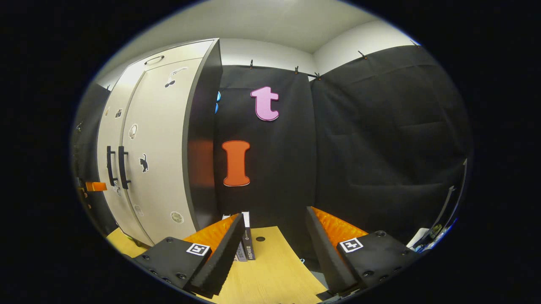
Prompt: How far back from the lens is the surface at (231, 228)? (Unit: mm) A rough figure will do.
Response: 102 mm.

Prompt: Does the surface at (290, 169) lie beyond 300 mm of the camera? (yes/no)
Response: Yes.

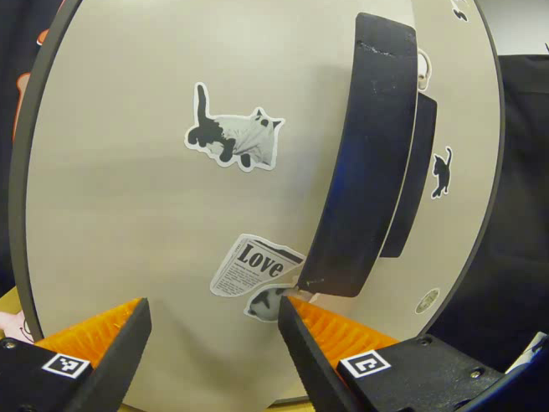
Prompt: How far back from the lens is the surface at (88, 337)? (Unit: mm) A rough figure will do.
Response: 83 mm.

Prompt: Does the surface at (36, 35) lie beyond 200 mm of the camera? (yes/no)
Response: Yes.

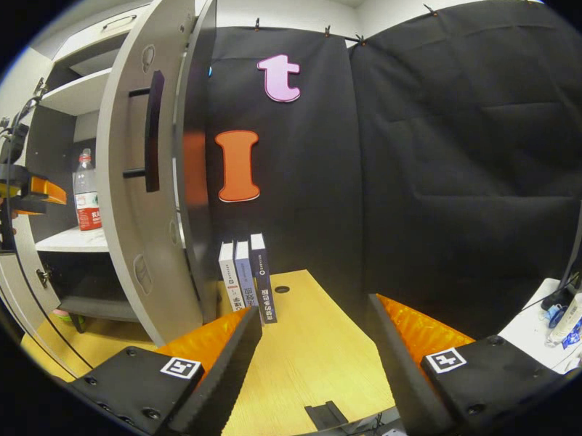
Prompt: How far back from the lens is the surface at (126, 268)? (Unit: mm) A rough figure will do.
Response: 151 mm.

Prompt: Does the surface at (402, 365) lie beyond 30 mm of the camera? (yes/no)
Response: Yes.

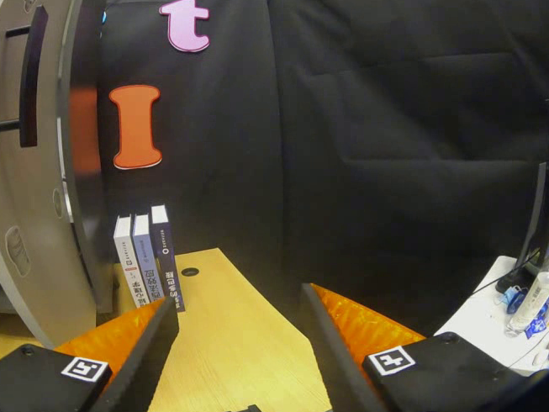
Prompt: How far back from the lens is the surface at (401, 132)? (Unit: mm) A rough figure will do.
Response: 635 mm.

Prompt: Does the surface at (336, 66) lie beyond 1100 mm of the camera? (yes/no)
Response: No.

